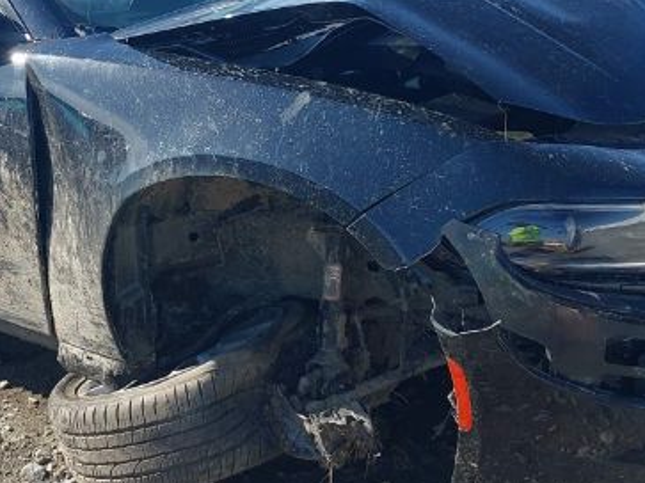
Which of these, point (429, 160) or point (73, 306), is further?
point (73, 306)

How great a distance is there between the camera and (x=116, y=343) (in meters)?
3.29

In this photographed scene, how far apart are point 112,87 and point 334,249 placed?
0.72 metres

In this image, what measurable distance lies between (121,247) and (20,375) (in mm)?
1119

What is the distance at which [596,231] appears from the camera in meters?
2.68

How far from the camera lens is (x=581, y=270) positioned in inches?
106

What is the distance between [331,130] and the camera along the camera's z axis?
284 cm

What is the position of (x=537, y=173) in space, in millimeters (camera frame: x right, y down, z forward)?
(446, -145, 2715)

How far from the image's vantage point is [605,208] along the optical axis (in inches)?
106

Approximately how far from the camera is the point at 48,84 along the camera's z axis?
10.8ft

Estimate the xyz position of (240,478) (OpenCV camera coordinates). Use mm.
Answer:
(-226, 649, 3512)

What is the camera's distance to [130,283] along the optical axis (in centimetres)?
327

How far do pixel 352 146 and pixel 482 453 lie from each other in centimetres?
71

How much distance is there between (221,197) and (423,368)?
0.64 m

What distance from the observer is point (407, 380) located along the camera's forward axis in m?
3.23

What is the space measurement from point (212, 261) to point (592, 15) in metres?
1.13

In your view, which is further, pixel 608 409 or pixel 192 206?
pixel 192 206

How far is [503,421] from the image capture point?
8.95 ft

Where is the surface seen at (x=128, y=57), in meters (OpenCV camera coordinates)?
(-0.50, -0.47, 3.22)

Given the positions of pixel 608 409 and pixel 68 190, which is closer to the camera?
pixel 608 409

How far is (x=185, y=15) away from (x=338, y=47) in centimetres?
46
